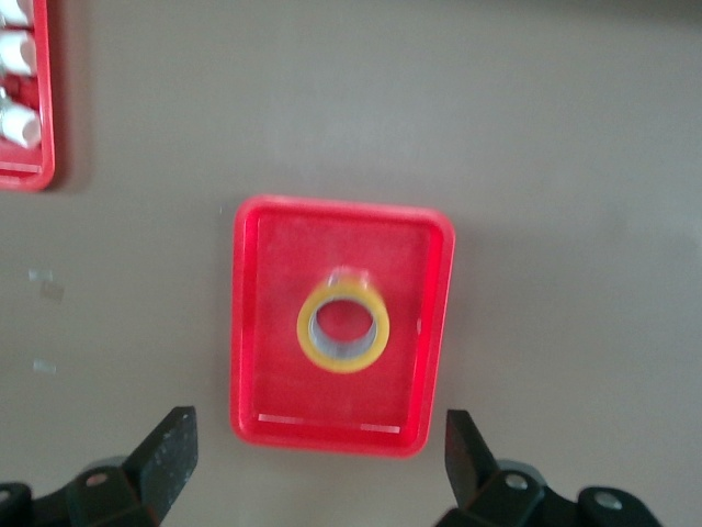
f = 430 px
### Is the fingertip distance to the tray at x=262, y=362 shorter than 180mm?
No

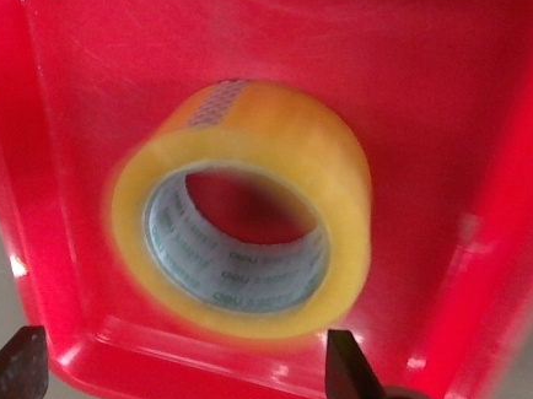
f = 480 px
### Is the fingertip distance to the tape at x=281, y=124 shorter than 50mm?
No

